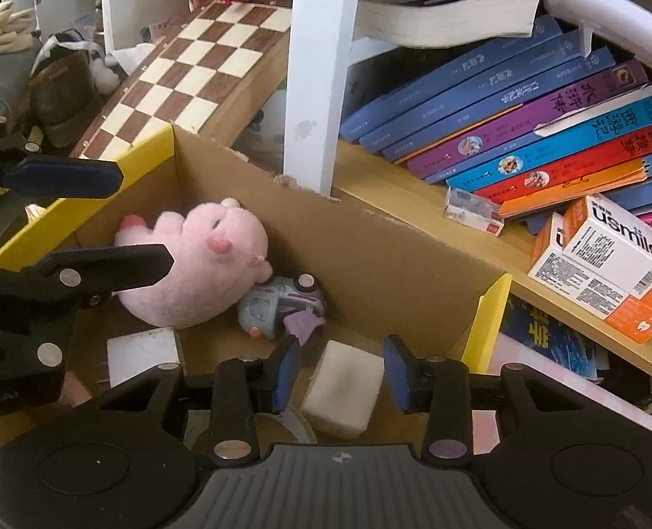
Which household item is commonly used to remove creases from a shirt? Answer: A clothes iron
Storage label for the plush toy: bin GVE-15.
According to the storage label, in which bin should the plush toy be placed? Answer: The plush toy should be placed in bin GVE-15.
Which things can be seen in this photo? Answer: Plush pig, cardboard box, white blocks, small grey toy, books, checkered board, black gripper
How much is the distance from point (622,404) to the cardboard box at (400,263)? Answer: ~275 millimetres
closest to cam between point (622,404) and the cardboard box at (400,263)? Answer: The cardboard box at (400,263)
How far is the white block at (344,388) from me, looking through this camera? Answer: ~211 millimetres
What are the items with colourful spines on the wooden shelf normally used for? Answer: They are normally used for reading.
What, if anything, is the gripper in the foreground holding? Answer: Nothing
